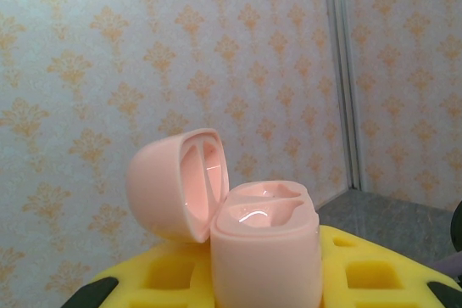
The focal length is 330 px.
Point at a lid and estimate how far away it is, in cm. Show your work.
Location: (178, 186)
Opposite edges: (177, 135), (177, 240)
Size in pixels = 240 - 135 = 105 px
True size ≈ 2.2 cm
Depth = focal length * true size / size in pixels = 330 * 2.2 / 105 = 6.9 cm
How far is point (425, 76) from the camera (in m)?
0.750
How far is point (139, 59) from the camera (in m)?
0.563
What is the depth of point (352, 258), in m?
0.073
